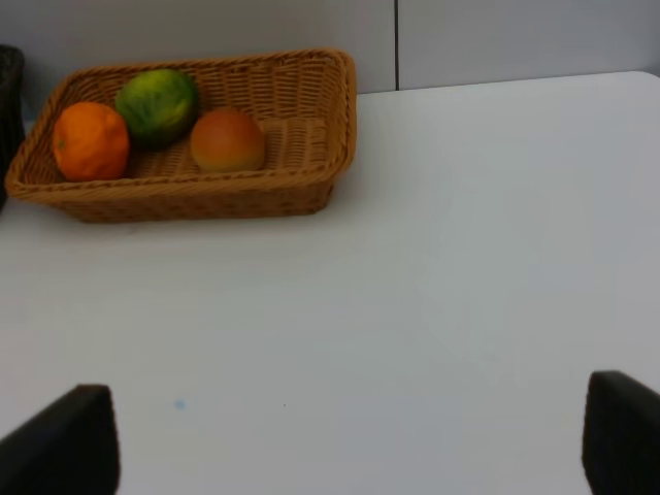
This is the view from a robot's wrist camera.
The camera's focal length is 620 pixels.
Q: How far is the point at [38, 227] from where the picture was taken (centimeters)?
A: approx. 57.9 cm
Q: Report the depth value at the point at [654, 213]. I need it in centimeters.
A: approx. 52.3 cm
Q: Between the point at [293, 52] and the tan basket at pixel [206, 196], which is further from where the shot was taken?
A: the point at [293, 52]
